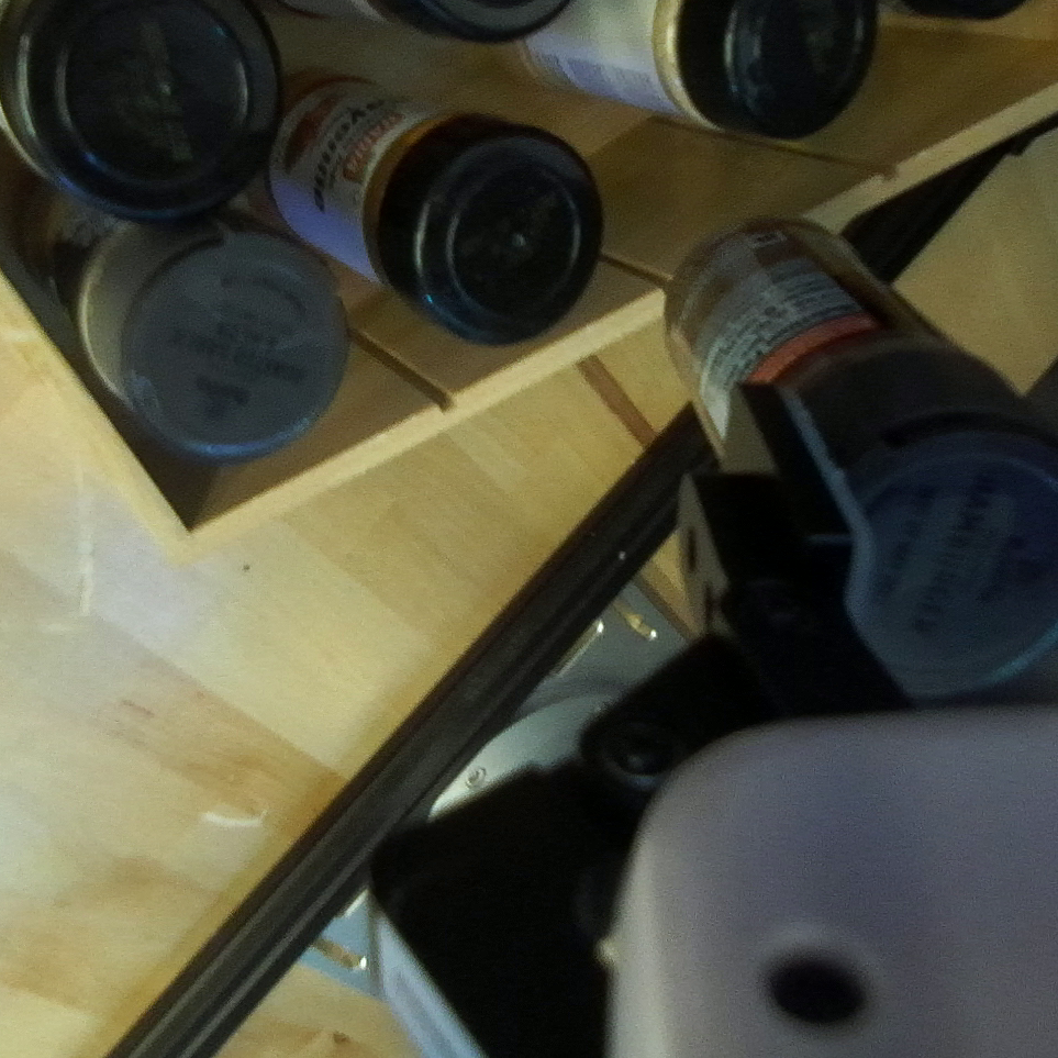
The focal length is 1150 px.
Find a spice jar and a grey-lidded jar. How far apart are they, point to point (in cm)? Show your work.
Spice jar: at (787, 318), depth ~ 19.0 cm
Grey-lidded jar: at (230, 344), depth ~ 20.2 cm
Difference across the image ~ 9.5 cm
Depth difference = 20.2 - 19.0 = 1.2 cm
Straight-line distance = sqrt(difference across the image**2 + depth difference**2) = sqrt(9.5**2 + 1.2**2) = 9.6 cm
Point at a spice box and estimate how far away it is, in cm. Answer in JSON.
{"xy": [681, 186], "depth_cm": 32.0}
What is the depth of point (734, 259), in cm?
21.5
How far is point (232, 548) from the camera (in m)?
0.36
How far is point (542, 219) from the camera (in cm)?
23.1
